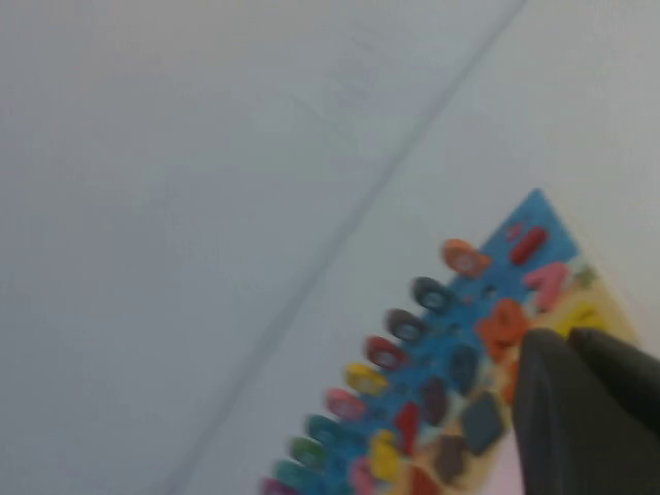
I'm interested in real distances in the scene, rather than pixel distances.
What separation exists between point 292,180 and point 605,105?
1.258 feet

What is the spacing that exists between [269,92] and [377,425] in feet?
1.217

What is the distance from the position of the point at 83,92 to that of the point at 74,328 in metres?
0.299

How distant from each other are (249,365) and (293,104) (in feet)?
1.211

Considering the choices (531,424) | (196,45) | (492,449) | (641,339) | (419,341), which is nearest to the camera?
(531,424)

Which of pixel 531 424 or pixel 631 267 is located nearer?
pixel 531 424

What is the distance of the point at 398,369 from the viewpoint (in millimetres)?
543

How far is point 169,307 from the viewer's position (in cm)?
80.4

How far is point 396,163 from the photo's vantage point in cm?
76.7

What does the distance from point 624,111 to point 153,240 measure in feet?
1.725

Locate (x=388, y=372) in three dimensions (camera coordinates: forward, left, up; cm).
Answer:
(55.8, -5.9, -10.6)

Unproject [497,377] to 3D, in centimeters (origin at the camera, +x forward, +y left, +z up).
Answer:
(42.1, -11.8, -8.3)

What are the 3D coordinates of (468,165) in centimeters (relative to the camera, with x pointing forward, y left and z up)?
(60.6, -14.2, 8.6)

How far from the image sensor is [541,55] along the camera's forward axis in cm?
57.3

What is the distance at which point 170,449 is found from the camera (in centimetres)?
91.4

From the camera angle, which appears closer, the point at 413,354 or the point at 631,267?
the point at 631,267

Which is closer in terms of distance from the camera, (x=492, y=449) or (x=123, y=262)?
(x=492, y=449)

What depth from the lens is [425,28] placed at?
2.208ft

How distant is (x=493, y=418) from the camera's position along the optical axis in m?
0.409

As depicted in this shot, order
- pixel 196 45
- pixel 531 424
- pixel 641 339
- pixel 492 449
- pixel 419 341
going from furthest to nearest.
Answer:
pixel 196 45, pixel 419 341, pixel 492 449, pixel 641 339, pixel 531 424

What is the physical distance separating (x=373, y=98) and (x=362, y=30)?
0.077 m

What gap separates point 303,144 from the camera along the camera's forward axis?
72.7cm

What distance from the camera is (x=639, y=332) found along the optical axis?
337 millimetres
